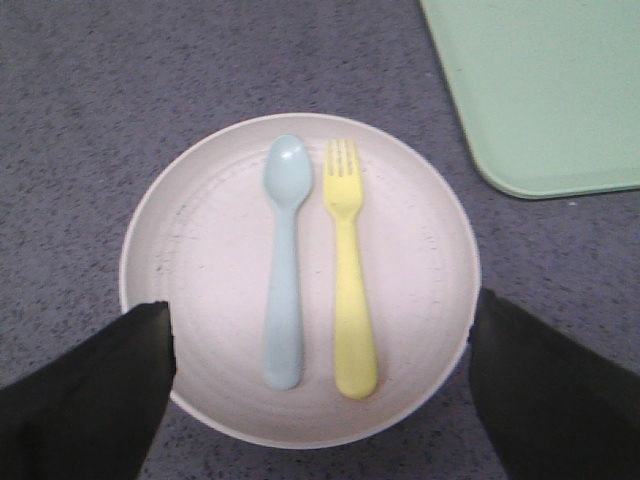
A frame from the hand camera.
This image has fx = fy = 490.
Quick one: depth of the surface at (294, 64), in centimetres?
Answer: 37.7 centimetres
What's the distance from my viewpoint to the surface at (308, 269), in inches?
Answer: 11.9 inches
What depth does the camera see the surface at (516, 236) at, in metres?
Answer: 0.309 metres
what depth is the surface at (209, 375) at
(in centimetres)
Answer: 26.8 centimetres
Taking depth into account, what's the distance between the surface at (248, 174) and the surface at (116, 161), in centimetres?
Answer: 9.3 centimetres
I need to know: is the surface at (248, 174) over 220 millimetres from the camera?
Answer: Yes
